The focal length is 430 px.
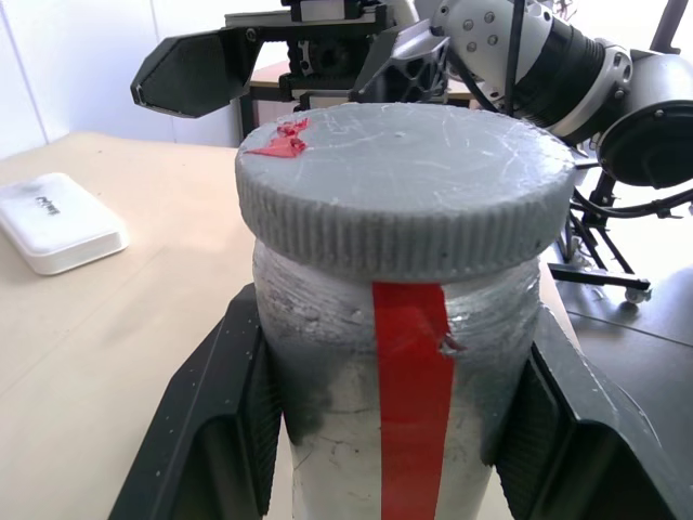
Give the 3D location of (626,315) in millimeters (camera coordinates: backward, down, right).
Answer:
(-1342, 172, 888)

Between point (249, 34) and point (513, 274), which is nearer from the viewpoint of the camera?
point (513, 274)

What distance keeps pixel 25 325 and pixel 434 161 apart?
0.387 meters

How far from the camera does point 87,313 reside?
34.7 centimetres

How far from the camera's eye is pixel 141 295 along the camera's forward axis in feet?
1.212

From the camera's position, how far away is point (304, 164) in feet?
0.198

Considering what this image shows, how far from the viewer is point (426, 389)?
0.059 metres

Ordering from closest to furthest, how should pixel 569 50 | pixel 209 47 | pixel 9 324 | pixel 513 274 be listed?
pixel 513 274 < pixel 209 47 < pixel 569 50 < pixel 9 324

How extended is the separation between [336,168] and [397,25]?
0.413 feet

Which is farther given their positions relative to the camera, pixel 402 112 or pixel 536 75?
pixel 536 75

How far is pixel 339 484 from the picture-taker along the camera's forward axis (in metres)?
0.073

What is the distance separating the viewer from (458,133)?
0.069 metres

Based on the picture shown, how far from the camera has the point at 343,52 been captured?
0.169 metres

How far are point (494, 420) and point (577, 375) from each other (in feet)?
0.047

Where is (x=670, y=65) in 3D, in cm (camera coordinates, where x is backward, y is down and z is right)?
(-24.5, -11.4, 18.8)

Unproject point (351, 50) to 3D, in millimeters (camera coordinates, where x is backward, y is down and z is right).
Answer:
(-168, -84, 2)

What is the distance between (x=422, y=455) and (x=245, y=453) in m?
0.027

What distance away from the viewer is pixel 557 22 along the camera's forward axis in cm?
23.1

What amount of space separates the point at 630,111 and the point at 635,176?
0.039 meters

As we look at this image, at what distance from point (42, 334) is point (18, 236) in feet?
0.380

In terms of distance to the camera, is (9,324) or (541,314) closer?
(541,314)

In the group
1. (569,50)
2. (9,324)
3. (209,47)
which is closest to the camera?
(209,47)

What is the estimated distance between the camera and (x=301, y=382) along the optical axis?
66mm
